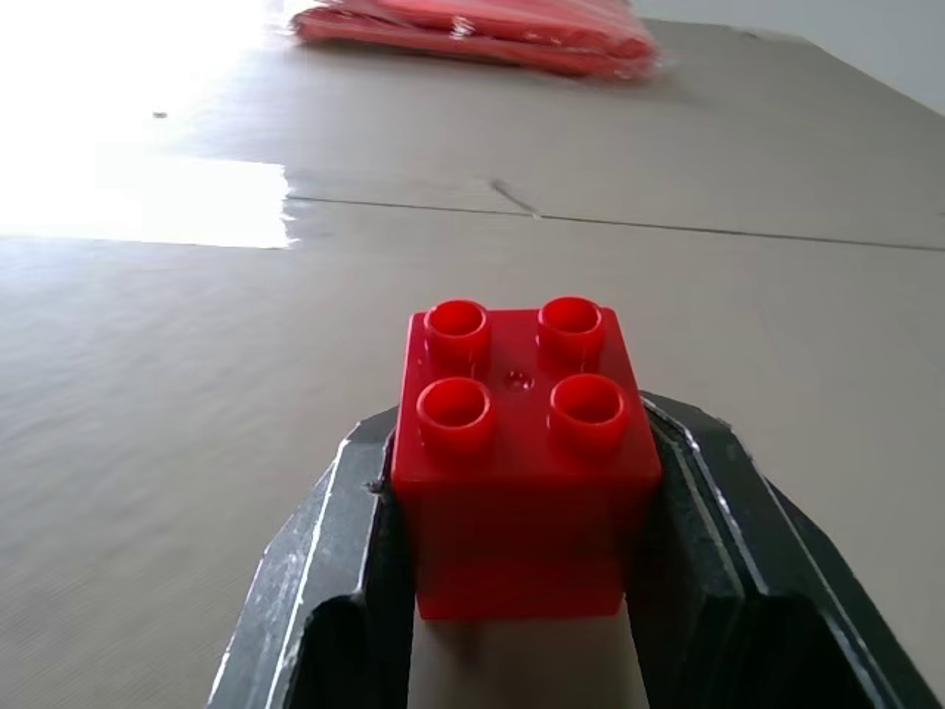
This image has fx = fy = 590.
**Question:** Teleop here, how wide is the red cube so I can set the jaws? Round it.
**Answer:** 3 cm

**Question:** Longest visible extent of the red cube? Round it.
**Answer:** 5 cm

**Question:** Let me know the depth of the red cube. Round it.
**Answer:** 7 cm

